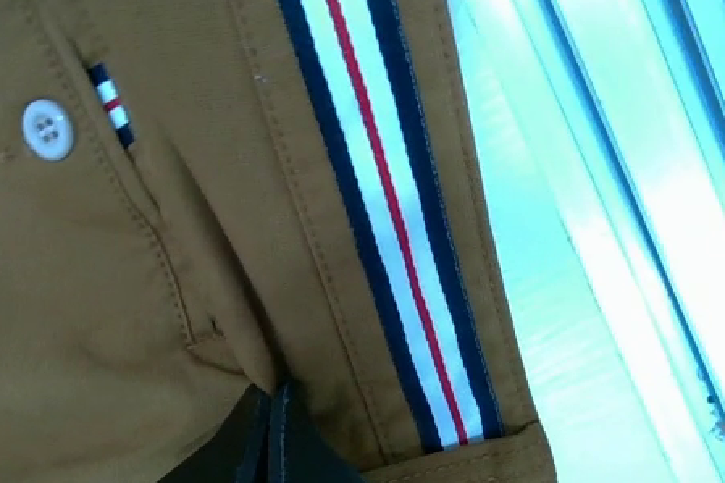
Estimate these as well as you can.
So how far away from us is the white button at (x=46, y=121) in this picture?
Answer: about 14.8 centimeters
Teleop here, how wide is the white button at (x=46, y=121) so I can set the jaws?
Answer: about 1.4 centimeters
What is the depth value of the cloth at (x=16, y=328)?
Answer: about 16.2 centimeters
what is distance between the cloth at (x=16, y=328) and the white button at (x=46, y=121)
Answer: about 5.2 centimeters
